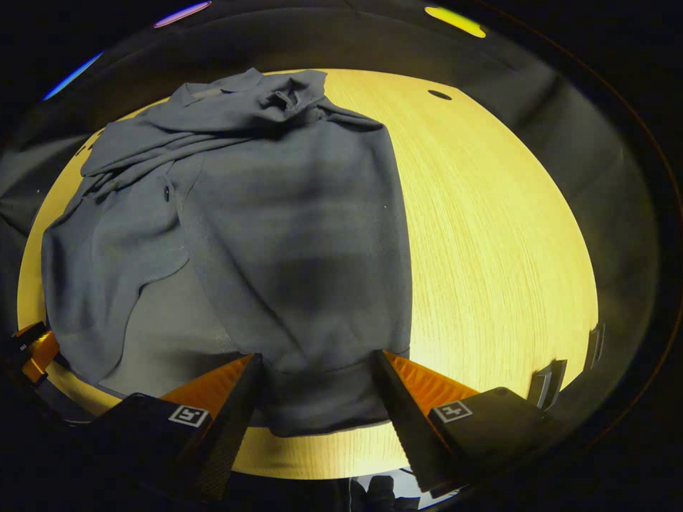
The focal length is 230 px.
Is it the case that the spot at 426,410 is closer to the camera than the spot at 484,377? True or false?
true
Is it the case that the spot at 373,349 is closer to the camera than the spot at 324,189? True or false?
true
Could you estimate how far the spot at 125,250 is from the camera? Answer in mm.
132 millimeters
How far away does the spot at 120,209 sit from the point where this was shot? Answer in mm.
148 millimeters
